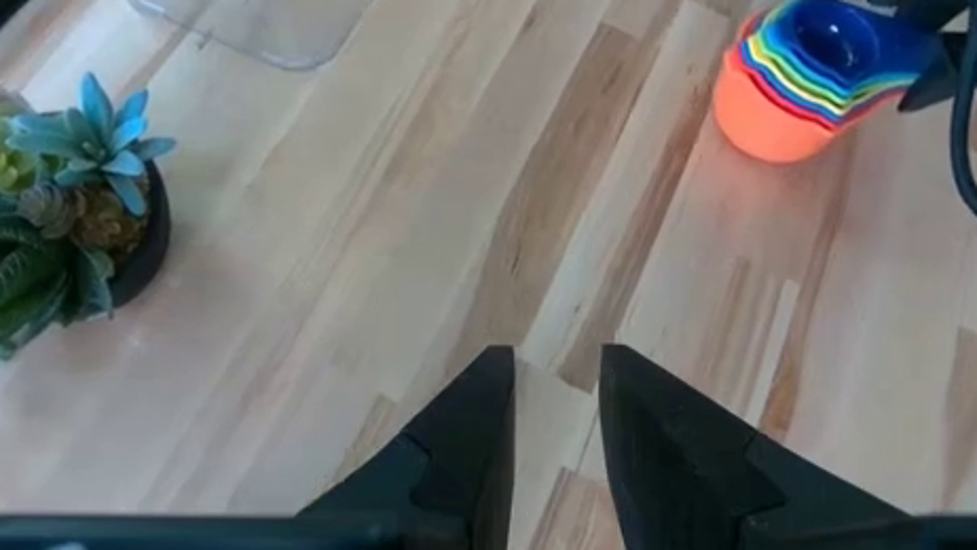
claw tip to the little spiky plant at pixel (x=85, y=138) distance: 27.0 centimetres
